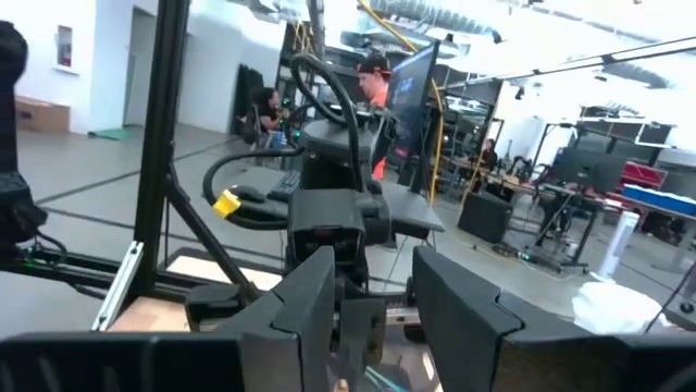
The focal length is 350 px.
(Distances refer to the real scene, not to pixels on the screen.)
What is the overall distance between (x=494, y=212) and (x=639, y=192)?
6.569ft

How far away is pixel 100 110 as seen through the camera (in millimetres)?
5078

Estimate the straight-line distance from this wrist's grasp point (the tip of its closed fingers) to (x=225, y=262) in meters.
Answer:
0.607

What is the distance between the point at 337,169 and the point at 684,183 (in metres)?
6.552

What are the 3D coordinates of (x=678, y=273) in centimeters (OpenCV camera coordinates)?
(464.2, 106.1, 489.3)

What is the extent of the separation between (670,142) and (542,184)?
2063 mm

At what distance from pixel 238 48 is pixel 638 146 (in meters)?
6.478

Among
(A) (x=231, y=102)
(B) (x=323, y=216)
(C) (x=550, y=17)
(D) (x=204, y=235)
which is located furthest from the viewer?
(A) (x=231, y=102)

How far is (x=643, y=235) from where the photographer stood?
5311mm

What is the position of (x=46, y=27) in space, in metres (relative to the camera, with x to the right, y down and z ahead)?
(-3.923, -2.222, 4.575)

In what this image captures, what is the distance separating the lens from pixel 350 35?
5.590m

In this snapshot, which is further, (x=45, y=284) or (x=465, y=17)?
(x=465, y=17)

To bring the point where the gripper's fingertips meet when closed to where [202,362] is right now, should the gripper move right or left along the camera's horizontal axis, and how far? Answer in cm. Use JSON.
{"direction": "left", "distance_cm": 2.5}

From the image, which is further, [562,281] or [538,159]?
[538,159]

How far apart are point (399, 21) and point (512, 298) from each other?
5.947 m

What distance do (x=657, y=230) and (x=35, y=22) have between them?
9.142 meters

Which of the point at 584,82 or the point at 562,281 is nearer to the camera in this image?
the point at 562,281

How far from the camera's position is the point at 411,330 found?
27.7 centimetres

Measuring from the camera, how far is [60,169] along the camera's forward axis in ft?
12.421

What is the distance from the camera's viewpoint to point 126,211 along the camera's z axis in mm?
3182

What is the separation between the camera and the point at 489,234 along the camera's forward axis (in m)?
4.978

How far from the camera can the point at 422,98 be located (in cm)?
102.1

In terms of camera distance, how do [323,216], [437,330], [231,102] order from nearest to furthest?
[437,330]
[323,216]
[231,102]

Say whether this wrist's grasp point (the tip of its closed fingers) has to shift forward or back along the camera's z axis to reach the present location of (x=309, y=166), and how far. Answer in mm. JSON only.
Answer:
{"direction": "forward", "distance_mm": 177}

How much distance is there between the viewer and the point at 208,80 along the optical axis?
241.41 inches

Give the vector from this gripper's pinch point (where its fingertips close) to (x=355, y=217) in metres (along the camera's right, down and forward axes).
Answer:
(-0.005, -0.006, 0.124)

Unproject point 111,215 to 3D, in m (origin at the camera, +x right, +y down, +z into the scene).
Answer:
(-2.054, 0.149, 3.060)
